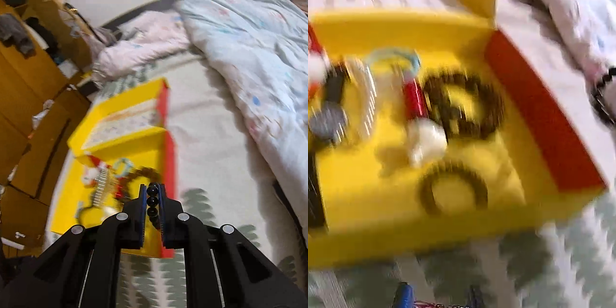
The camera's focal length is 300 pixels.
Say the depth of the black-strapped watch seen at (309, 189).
20.4 cm
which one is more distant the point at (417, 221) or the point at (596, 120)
the point at (596, 120)
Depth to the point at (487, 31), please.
38.4 cm
